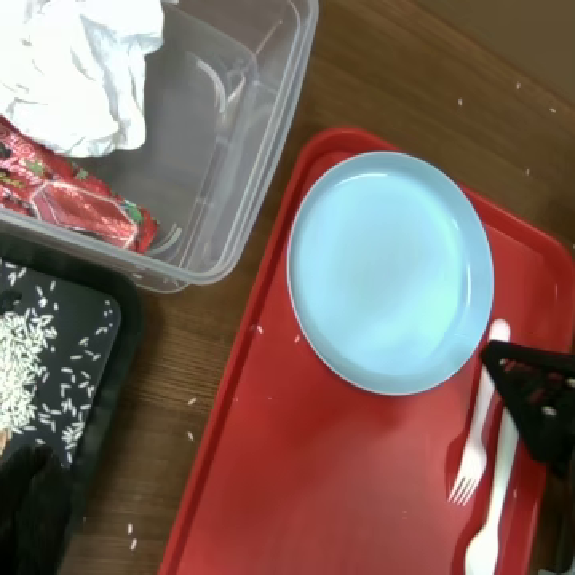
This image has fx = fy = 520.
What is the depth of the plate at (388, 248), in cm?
39.8
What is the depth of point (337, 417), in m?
0.383
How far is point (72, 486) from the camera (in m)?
0.305
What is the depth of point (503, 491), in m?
0.430
